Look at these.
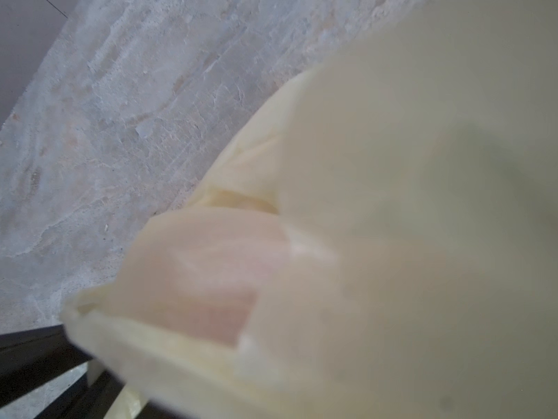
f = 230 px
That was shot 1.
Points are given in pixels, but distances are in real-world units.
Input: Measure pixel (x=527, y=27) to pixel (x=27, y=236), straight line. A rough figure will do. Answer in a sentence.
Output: The estimated distance from pixel (x=27, y=236) to pixel (x=527, y=27) is 15in.
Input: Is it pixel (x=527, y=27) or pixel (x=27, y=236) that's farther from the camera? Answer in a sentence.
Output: Of the two, pixel (x=527, y=27) and pixel (x=27, y=236), the farther is pixel (x=27, y=236).
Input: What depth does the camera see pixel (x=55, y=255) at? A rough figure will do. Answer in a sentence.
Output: The distance between the camera and pixel (x=55, y=255) comes out to 8in.
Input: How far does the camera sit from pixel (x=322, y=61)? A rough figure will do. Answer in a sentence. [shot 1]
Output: The camera is separated from pixel (x=322, y=61) by 6in.
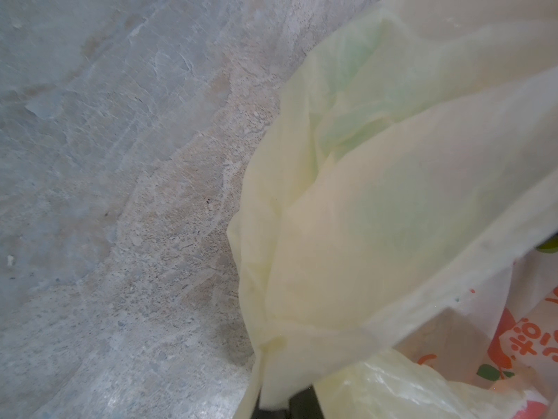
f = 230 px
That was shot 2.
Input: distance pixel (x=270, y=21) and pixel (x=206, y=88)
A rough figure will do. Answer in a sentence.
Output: Pixel (x=270, y=21) and pixel (x=206, y=88) sit about 3in from each other.
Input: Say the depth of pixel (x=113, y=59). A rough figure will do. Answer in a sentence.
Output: The distance between the camera and pixel (x=113, y=59) comes out to 6in.
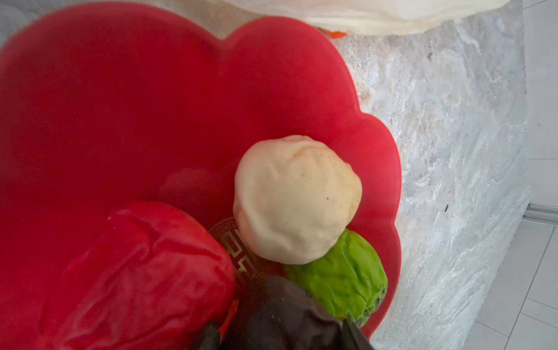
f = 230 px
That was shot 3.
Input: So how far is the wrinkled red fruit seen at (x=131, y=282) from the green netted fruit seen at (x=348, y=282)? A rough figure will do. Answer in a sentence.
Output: The direct distance between the wrinkled red fruit seen at (x=131, y=282) and the green netted fruit seen at (x=348, y=282) works out to 4in.
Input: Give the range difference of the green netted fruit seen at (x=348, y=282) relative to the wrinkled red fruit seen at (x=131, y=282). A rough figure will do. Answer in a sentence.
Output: The camera's distance to the green netted fruit seen at (x=348, y=282) is greater than its distance to the wrinkled red fruit seen at (x=131, y=282) by 2in.
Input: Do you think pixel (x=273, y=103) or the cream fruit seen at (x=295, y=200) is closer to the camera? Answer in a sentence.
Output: Comparing pixel (x=273, y=103) and the cream fruit seen at (x=295, y=200), the smaller distance from the camera belongs to the cream fruit seen at (x=295, y=200).
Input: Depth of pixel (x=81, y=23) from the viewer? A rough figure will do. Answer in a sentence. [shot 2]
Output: Pixel (x=81, y=23) has a depth from the camera of 6in.
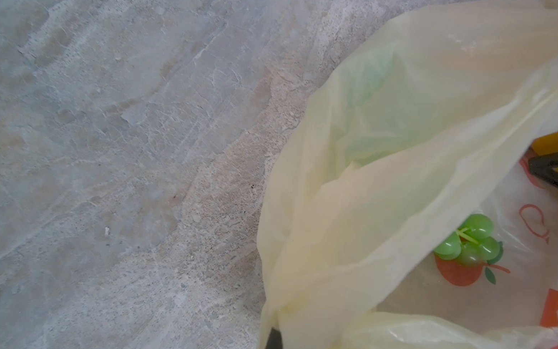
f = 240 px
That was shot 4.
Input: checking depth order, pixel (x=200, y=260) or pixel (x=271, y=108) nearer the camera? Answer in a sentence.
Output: Of pixel (x=200, y=260) and pixel (x=271, y=108), the camera is closer to pixel (x=200, y=260).
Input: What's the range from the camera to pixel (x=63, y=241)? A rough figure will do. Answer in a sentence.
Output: The distance between the lens and pixel (x=63, y=241) is 6in.
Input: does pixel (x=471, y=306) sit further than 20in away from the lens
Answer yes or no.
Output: No.
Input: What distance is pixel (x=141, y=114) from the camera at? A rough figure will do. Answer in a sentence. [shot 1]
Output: The estimated depth of pixel (x=141, y=114) from the camera is 8in.
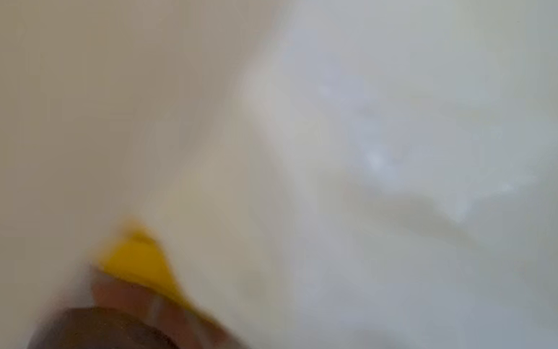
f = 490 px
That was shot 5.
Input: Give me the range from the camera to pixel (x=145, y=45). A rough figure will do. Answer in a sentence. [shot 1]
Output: The estimated depth of pixel (x=145, y=45) from the camera is 8in.
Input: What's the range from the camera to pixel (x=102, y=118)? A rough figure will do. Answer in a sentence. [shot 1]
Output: Pixel (x=102, y=118) has a depth from the camera of 8in.
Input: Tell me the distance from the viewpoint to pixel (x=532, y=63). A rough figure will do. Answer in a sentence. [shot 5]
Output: The depth of pixel (x=532, y=63) is 7in.
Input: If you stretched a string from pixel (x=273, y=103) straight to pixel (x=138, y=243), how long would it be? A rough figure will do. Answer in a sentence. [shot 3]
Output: A straight line from pixel (x=273, y=103) to pixel (x=138, y=243) would be 4in long.
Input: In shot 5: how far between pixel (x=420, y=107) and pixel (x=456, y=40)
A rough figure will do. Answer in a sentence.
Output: The vector from pixel (x=420, y=107) to pixel (x=456, y=40) has a length of 1in.
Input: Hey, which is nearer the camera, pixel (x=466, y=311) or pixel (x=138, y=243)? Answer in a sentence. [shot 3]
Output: Of pixel (x=138, y=243) and pixel (x=466, y=311), the one nearer the lens is pixel (x=138, y=243).
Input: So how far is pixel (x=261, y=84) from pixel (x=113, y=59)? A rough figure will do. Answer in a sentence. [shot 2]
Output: The Euclidean distance from pixel (x=261, y=84) to pixel (x=113, y=59) measures 4in.
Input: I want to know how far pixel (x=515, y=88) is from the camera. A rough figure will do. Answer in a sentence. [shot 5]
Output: The photo places pixel (x=515, y=88) at a depth of 7in.
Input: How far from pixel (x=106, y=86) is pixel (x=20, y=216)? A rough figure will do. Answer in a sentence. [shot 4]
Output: A straight line from pixel (x=20, y=216) to pixel (x=106, y=86) would be 4in long.
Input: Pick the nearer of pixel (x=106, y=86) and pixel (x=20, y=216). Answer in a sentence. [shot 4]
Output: Of the two, pixel (x=106, y=86) and pixel (x=20, y=216), the one nearest the camera is pixel (x=20, y=216).
